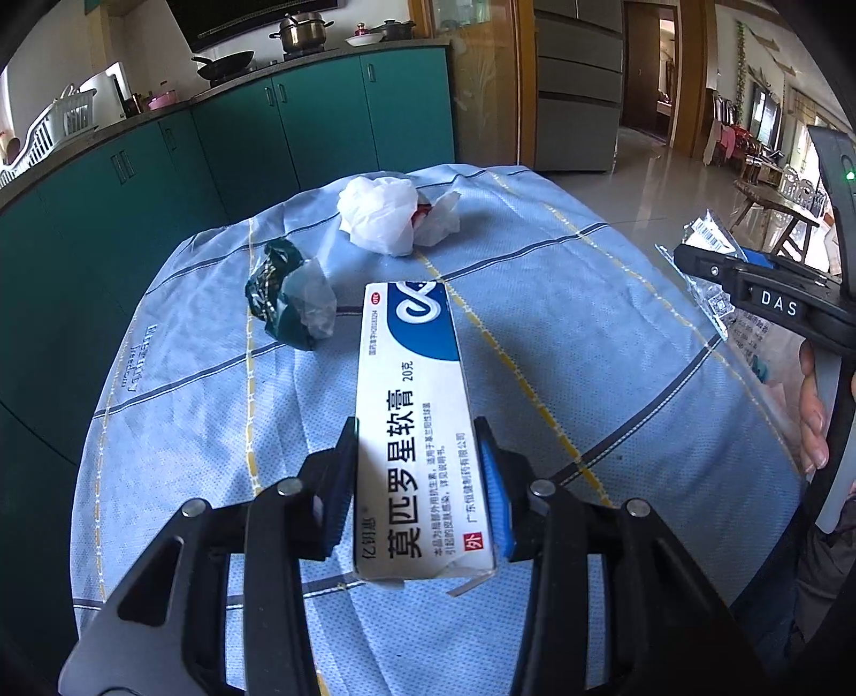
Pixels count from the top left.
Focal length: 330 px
nearer to lens (the dark green packet / the white carton): The white carton.
the white carton grasp width: 38 mm.
